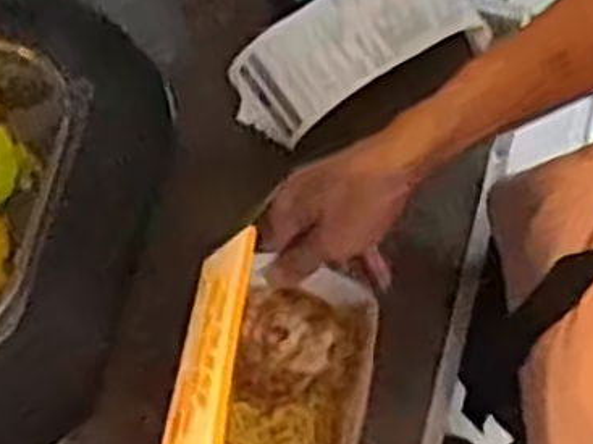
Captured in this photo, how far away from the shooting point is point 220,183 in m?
0.768

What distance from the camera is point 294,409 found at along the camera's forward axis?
2.261ft

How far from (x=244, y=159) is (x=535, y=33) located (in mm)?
253

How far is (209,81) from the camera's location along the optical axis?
790mm

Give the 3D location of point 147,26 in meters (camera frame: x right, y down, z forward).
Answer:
(-0.110, -0.143, 0.797)

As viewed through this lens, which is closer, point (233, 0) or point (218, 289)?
point (218, 289)

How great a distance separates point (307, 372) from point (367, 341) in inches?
1.77

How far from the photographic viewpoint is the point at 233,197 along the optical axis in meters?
0.768

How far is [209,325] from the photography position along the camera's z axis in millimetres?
603

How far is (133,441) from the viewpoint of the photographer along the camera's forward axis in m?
0.709

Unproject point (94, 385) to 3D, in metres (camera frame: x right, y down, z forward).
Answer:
(-0.140, 0.112, 0.720)

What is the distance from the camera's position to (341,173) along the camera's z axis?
2.101 feet

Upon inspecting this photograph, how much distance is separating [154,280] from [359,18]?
235mm

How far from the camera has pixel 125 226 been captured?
29.62 inches

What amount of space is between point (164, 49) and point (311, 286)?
0.724ft

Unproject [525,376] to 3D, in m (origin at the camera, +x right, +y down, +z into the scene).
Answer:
(0.143, 0.097, 0.668)

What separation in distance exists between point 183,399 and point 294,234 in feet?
0.440

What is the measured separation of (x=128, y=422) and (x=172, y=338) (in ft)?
0.219

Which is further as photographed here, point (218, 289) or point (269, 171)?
point (269, 171)

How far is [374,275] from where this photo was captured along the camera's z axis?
71.7 cm
